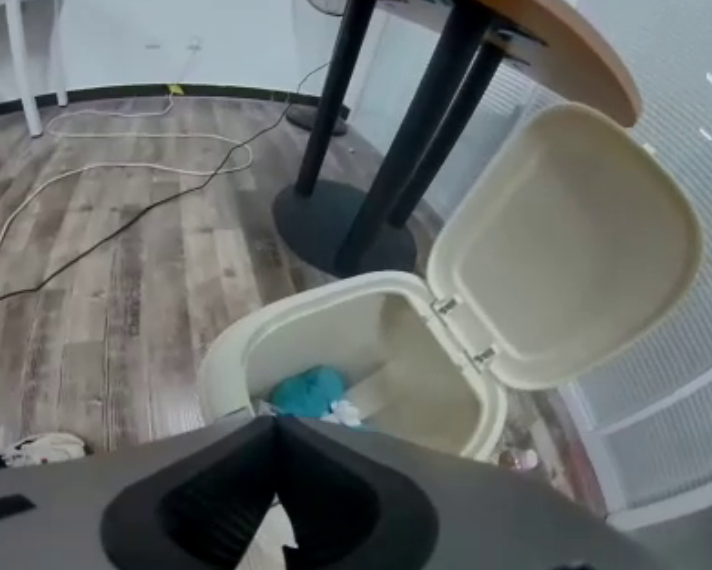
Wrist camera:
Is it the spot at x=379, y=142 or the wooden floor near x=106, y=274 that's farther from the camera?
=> the spot at x=379, y=142
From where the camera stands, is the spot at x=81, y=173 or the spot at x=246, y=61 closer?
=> the spot at x=81, y=173
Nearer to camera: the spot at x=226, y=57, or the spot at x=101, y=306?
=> the spot at x=101, y=306
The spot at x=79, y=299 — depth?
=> approx. 44.2 cm
